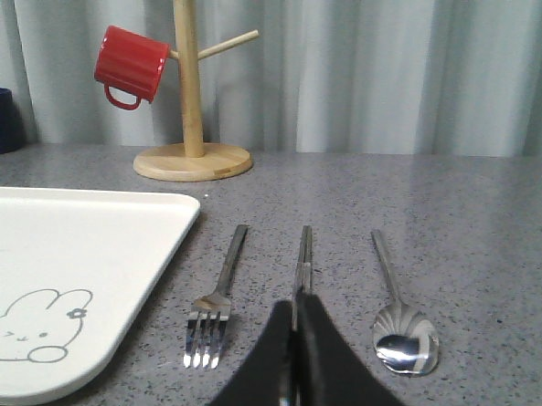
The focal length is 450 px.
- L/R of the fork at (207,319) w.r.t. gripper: left
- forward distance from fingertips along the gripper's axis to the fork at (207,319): 12cm
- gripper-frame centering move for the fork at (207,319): 5cm left and 8cm down
